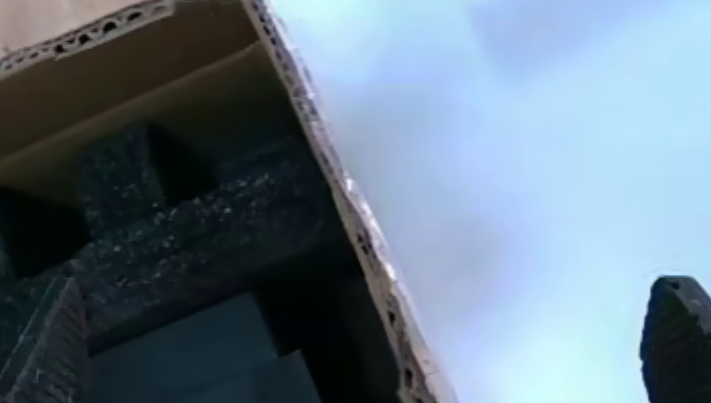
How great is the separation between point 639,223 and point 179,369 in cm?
24.2

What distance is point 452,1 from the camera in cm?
43.2

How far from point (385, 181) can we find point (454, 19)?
0.275 feet

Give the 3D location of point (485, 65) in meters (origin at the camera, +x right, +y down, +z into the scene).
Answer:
(0.061, -0.064, 0.431)

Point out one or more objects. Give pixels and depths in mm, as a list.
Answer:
- table-side wall [367, 365]: 475 mm

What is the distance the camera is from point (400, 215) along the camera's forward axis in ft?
1.423

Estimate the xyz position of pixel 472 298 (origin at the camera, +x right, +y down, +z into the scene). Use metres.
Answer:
(0.056, 0.048, 0.433)

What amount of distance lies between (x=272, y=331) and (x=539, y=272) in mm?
139

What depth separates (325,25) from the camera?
0.433m

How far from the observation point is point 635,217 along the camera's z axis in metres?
0.430

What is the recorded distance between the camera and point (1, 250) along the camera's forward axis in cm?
41.1

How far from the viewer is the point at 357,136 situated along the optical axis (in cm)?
43.4

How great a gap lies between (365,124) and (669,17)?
5.90 inches

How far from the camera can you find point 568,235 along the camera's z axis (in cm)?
43.1

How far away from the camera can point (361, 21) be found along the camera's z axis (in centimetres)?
43.3
